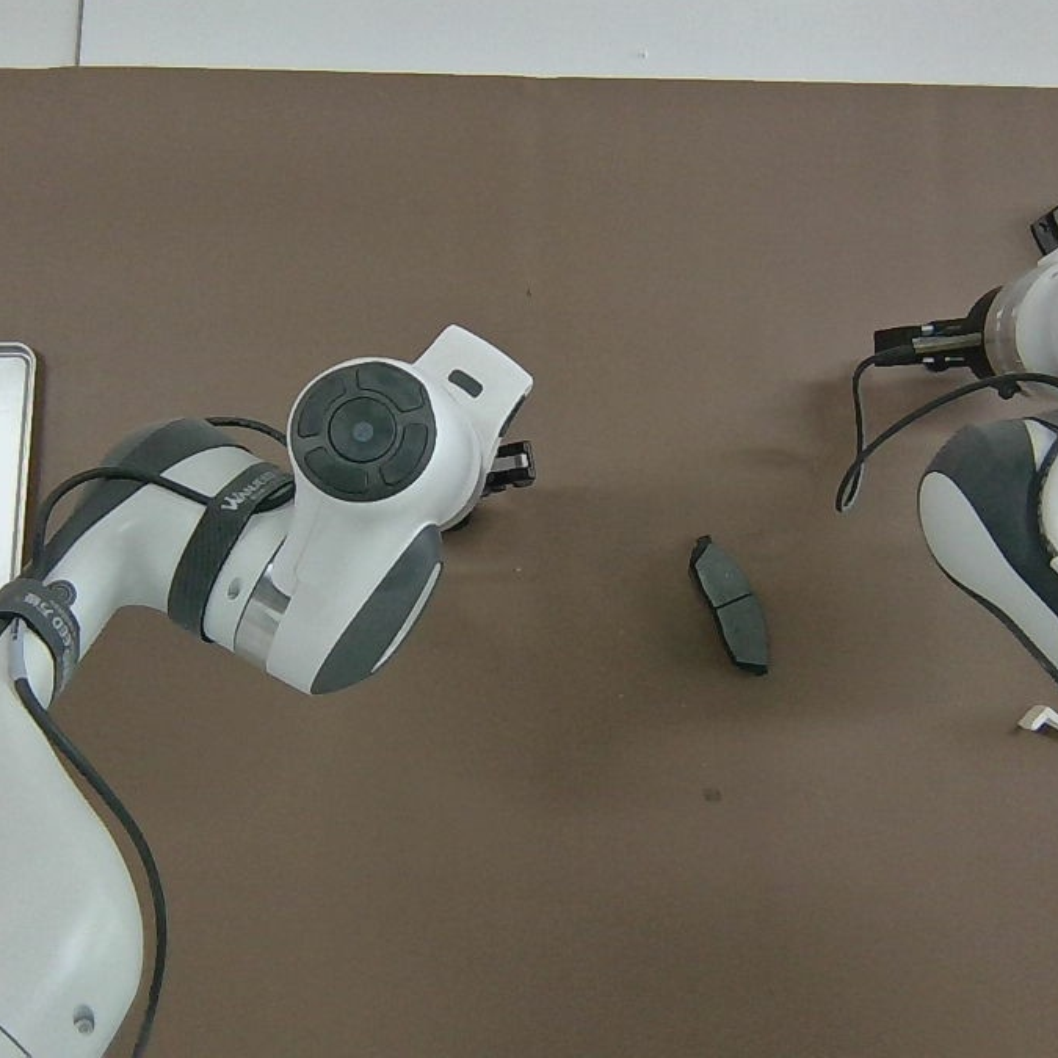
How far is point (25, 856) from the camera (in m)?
0.399
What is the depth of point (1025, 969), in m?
0.829
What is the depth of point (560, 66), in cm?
93.3
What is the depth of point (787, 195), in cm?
92.3
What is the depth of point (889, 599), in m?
0.872
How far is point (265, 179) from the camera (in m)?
0.915
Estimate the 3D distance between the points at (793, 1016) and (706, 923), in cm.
9.4
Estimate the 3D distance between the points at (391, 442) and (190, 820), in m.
0.479
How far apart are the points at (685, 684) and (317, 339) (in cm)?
41.4
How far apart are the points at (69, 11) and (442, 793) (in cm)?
74.5
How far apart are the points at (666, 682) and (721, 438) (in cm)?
20.5
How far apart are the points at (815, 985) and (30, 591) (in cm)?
65.5
